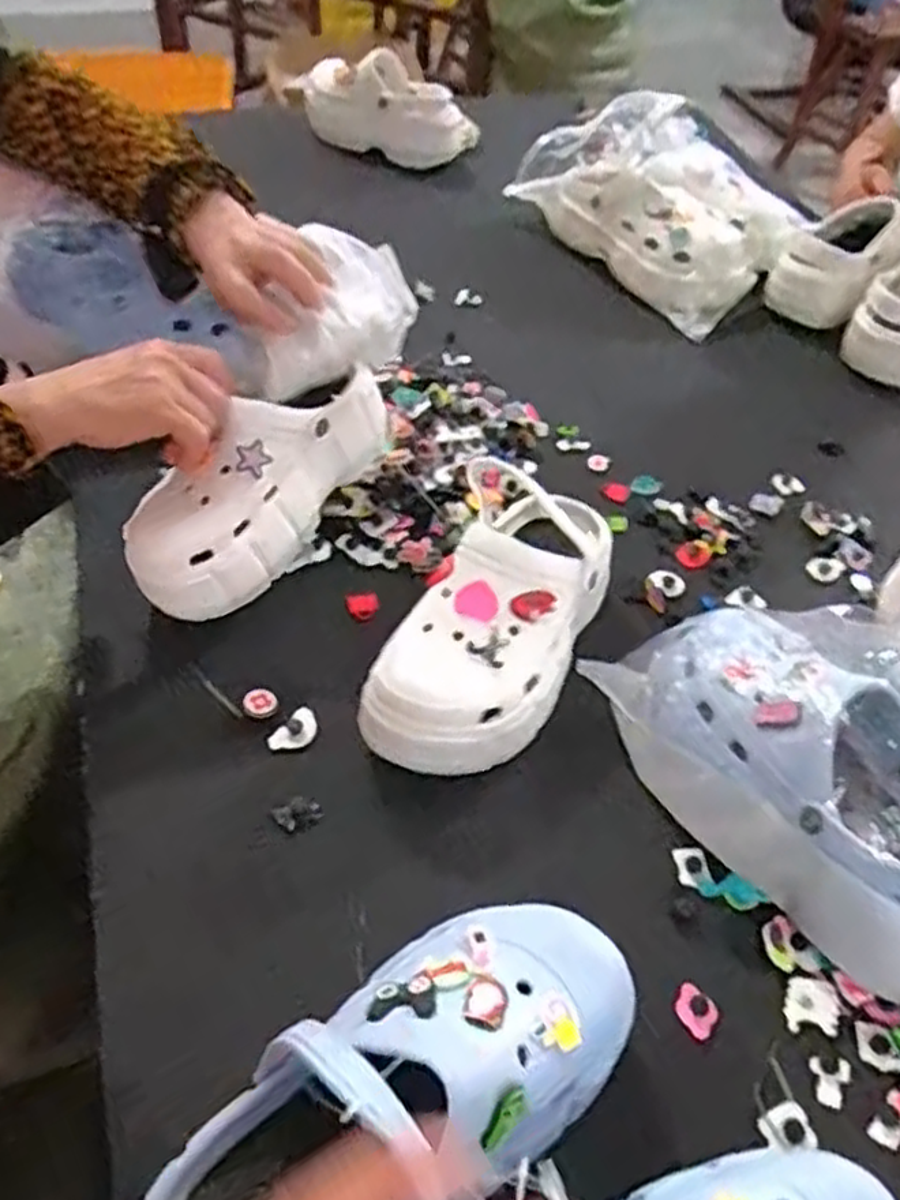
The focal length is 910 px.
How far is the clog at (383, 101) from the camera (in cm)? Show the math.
Opposite edges: (314, 65), (452, 161)
True size ≈ 21.9 cm
Size in pixels = √((452 − 314)² + (161 − 65)²) = 168 px
Depth = focal length × true size ÷ size in pixels = 910 × 21.9 ÷ 168 = 118.6 cm
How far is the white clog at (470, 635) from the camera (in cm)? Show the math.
Opposite edges: (555, 495), (420, 774)
True size ≈ 21.9 cm
Size in pixels = √((555 − 420)² + (774 − 495)²) = 310 px
Depth = focal length × true size ÷ size in pixels = 910 × 21.9 ÷ 310 = 64.3 cm
